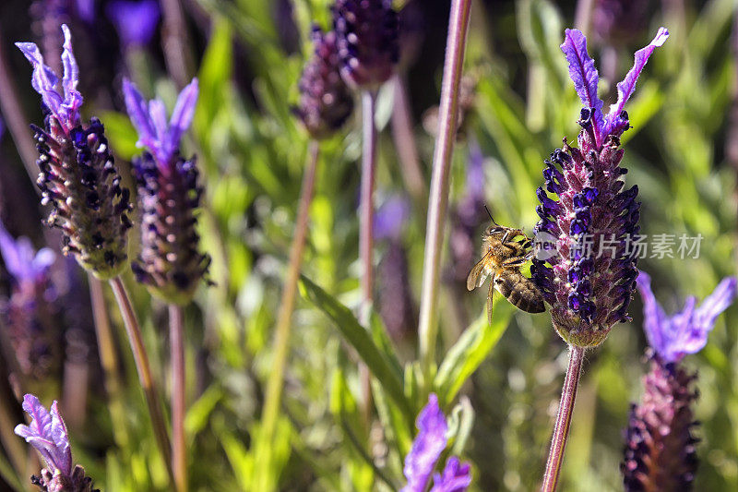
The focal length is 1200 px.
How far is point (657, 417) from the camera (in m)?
0.205
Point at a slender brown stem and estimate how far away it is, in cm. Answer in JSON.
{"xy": [143, 371], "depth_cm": 20.9}
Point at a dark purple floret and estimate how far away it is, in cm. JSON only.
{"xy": [589, 211], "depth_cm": 17.2}
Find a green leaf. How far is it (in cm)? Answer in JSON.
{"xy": [359, 342], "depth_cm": 20.4}
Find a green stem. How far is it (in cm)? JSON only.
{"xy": [290, 298], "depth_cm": 23.7}
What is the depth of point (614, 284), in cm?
17.6
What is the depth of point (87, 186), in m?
0.187
